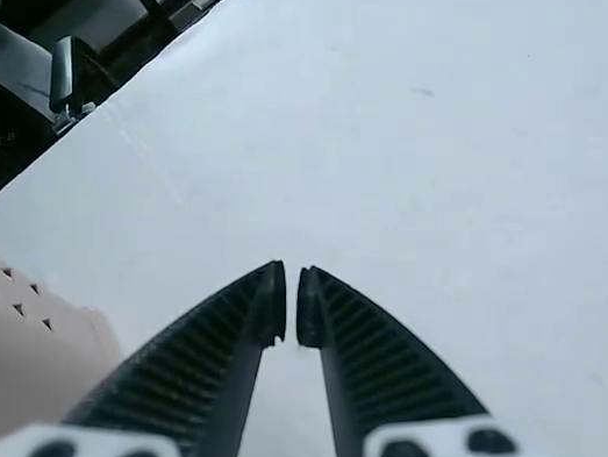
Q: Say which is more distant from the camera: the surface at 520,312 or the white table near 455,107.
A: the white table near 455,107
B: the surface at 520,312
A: A
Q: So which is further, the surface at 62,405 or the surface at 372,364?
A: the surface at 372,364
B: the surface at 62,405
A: B
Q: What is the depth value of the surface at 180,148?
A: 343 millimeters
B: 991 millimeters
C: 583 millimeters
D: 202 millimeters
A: A
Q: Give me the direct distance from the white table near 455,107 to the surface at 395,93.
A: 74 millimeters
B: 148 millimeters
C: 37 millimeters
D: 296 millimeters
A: C
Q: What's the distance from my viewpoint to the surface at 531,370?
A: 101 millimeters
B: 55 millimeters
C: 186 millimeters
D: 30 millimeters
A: C
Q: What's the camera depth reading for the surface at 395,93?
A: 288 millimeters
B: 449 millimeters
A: A
